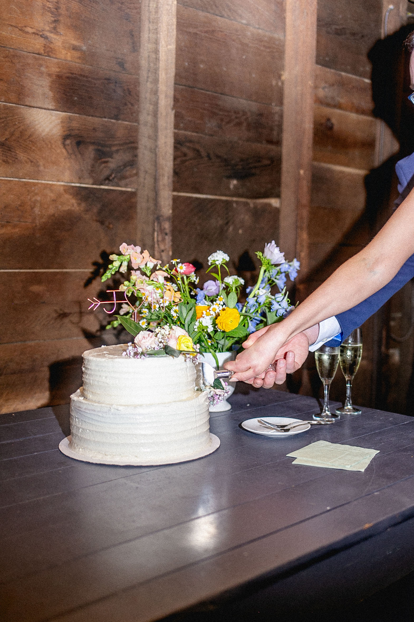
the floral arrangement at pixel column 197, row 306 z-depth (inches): 74
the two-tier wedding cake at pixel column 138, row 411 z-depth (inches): 61
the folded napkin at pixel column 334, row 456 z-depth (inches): 64
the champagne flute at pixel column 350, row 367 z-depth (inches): 79
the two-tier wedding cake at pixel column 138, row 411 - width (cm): 25
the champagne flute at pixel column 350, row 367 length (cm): 19
